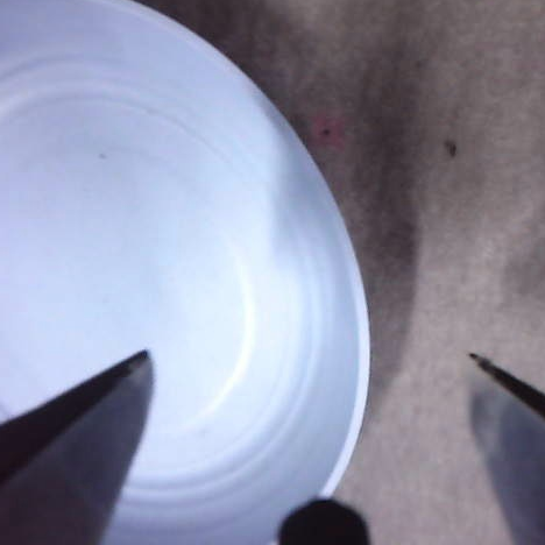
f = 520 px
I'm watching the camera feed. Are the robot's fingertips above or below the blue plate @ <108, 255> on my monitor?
The robot's fingertips appear below the blue plate @ <108, 255> in the picture.

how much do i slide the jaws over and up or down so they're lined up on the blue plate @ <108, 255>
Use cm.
The offset is 7.7 cm left and 0.4 cm up.

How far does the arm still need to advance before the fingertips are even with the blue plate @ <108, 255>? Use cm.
Looks like 6.9 cm.

